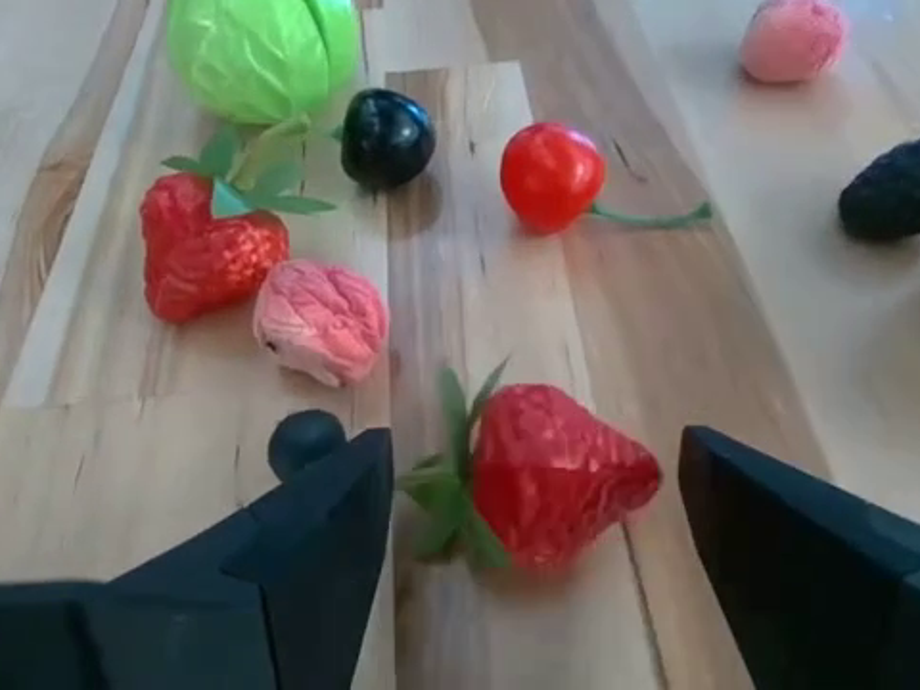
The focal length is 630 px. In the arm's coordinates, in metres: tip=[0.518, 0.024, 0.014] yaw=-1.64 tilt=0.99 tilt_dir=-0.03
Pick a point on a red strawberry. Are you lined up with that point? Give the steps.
Red strawberry: pixel (560, 476)
Spot straight below the gripper: (545, 450)
Offset right in the image ≈ 0.002 m
Offset up in the image ≈ -0.008 m
Image right, in the arm's axes = (cos(yaw), sin(yaw)) = (cos(-1.64), sin(-1.64)) = (-0.069, -0.998)
Image up, in the arm's axes = (-sin(yaw), cos(yaw)) = (0.998, -0.069)
Move = offset right × image right + offset up × image up = 0.002 × (-0.069, -0.998) + (-0.008) × (0.998, -0.069) = (-0.008, -0.001) m
Target = tip + move = (0.518, 0.024) + (-0.008, -0.001) = (0.510, 0.023) m
Length of the move = √((-0.008)² + (-0.001)²) = 0.008 m
Lined up (within 0.02 m)? 0.008 < 0.02, so yes
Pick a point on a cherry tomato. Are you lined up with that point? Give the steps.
Cherry tomato: pixel (552, 173)
Spot straight below the gripper: (545, 450)
Offset right in the image ≈ 0.005 m
Offset up in the image ≈ 0.070 m
Image right, in the arm's axes = (cos(yaw), sin(yaw)) = (cos(-1.64), sin(-1.64)) = (-0.069, -0.998)
Image up, in the arm's axes = (-sin(yaw), cos(yaw)) = (0.998, -0.069)
Move = offset right × image right + offset up × image up = 0.005 × (-0.069, -0.998) + 0.070 × (0.998, -0.069) = (0.070, -0.010) m
Target = tip + move = (0.518, 0.024) + (0.070, -0.010) = (0.588, 0.014) m
Length of the move = √(0.070² + (-0.010)²) = 0.071 m
Lined up (within 0.02 m)? 0.071 ≥ 0.02, so no
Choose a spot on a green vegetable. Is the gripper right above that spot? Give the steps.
Green vegetable: pixel (259, 54)
Spot straight below the gripper: (545, 450)
Offset right in the image ≈ -0.068 m
Offset up in the image ≈ 0.104 m
Image right, in the arm's axes = (cos(yaw), sin(yaw)) = (cos(-1.64), sin(-1.64)) = (-0.069, -0.998)
Image up, in the arm's axes = (-sin(yaw), cos(yaw)) = (0.998, -0.069)
Move = offset right × image right + offset up × image up = -0.068 × (-0.069, -0.998) + 0.104 × (0.998, -0.069) = (0.108, 0.061) m
Target = tip + move = (0.518, 0.024) + (0.108, 0.061) = (0.626, 0.085) m
Length of the move = √(0.108² + 0.061²) = 0.124 m
Lined up (within 0.02 m)? 0.124 ≥ 0.02, so no
